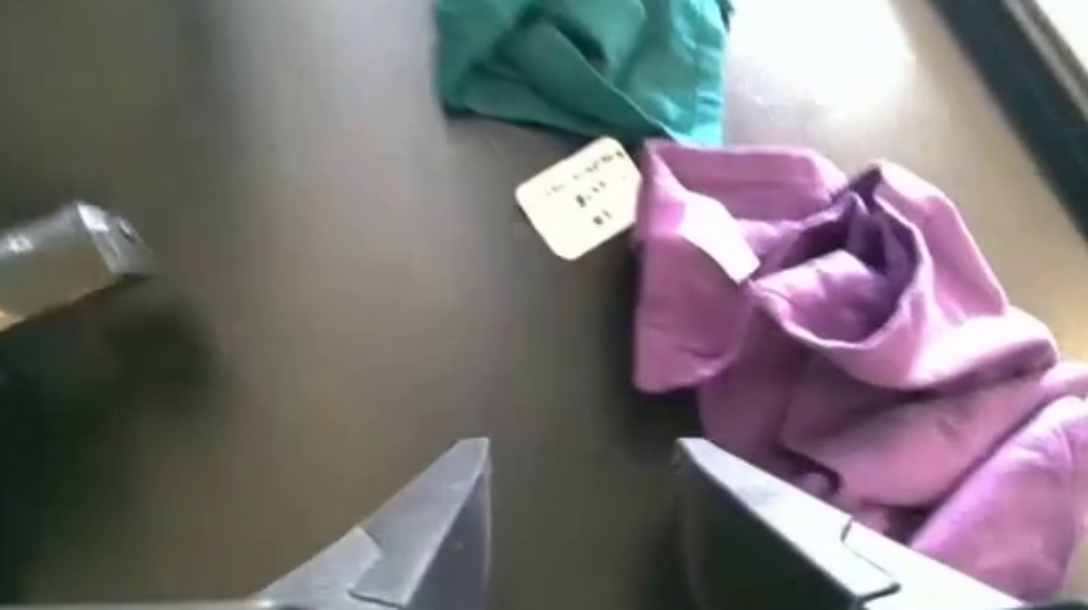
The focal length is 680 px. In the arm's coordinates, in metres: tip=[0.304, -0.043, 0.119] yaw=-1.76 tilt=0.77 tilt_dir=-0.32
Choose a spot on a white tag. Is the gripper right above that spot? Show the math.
White tag: pixel (577, 189)
Spot straight below the gripper: (511, 550)
Offset right in the image ≈ 0.025 m
Offset up in the image ≈ 0.140 m
Image right, in the arm's axes = (cos(yaw), sin(yaw)) = (cos(-1.76), sin(-1.76)) = (-0.188, -0.982)
Image up, in the arm's axes = (-sin(yaw), cos(yaw)) = (0.982, -0.188)
Move = offset right × image right + offset up × image up = 0.025 × (-0.188, -0.982) + 0.140 × (0.982, -0.188) = (0.133, -0.051) m
Target = tip + move = (0.304, -0.043) + (0.133, -0.051) = (0.437, -0.094) m
Length of the move = √(0.133² + (-0.051)²) = 0.142 m
Lined up (within 0.02 m)? 0.142 ≥ 0.02, so no
